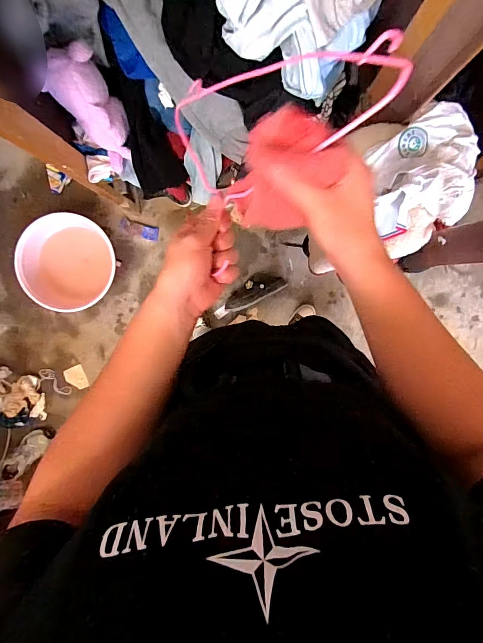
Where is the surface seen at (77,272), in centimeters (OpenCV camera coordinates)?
(-64.8, -20.0, 142.1)

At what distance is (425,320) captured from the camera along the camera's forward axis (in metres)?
0.350

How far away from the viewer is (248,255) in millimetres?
1409

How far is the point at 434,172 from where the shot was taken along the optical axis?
0.618 metres

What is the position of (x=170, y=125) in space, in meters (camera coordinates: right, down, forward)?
(-0.172, -0.483, 0.848)

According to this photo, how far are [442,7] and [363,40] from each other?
10.53 inches

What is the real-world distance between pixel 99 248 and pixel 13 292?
44.4 cm

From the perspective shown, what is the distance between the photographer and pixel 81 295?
4.805 feet

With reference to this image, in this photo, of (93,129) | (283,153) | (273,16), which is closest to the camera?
(283,153)

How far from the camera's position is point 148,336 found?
1.289ft

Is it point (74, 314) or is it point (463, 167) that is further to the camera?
point (74, 314)

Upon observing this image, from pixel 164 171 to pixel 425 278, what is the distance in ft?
3.552

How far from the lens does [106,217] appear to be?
142.8cm

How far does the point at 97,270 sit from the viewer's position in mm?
1414

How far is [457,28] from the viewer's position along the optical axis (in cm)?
44.5

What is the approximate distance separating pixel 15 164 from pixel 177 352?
1458 millimetres

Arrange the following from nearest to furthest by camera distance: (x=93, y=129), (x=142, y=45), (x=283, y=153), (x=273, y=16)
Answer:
(x=283, y=153) < (x=273, y=16) < (x=142, y=45) < (x=93, y=129)

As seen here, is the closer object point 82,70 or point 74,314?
point 82,70

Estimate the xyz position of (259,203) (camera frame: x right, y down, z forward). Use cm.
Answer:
(1.9, -12.2, 35.3)

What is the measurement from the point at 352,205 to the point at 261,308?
3.689 ft

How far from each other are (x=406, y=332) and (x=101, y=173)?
0.904 metres

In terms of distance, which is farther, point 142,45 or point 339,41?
point 142,45

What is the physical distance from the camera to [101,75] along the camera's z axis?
30.62 inches
